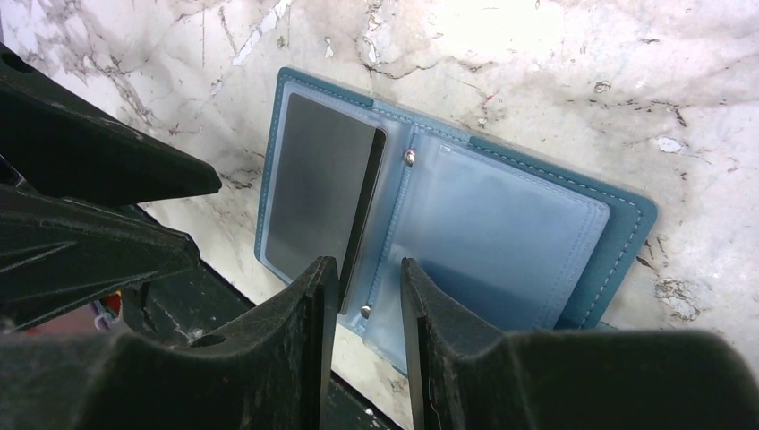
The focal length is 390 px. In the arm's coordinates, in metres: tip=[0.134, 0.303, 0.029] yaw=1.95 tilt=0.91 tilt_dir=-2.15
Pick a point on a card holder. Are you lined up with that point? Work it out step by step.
Card holder: at (523, 233)
Going straight down, the gripper lands at: (382, 261)
Gap right in the image ≈ 0.055 m
Gap up in the image ≈ 0.018 m
Image right, in the arm's axes = (cos(yaw), sin(yaw)) = (cos(1.95), sin(1.95)) = (-0.370, 0.929)
Image up, in the arm's axes = (-sin(yaw), cos(yaw)) = (-0.929, -0.370)
Move = gap right × image right + gap up × image up = 0.055 × (-0.370, 0.929) + 0.018 × (-0.929, -0.370) = (-0.037, 0.044) m
Goal = tip + move = (0.134, 0.303) + (-0.037, 0.044) = (0.097, 0.347) m
Length of the move = √((-0.037)² + 0.044²) = 0.057 m
Lined up (within 0.02 m)? 0.057 ≥ 0.02, so no
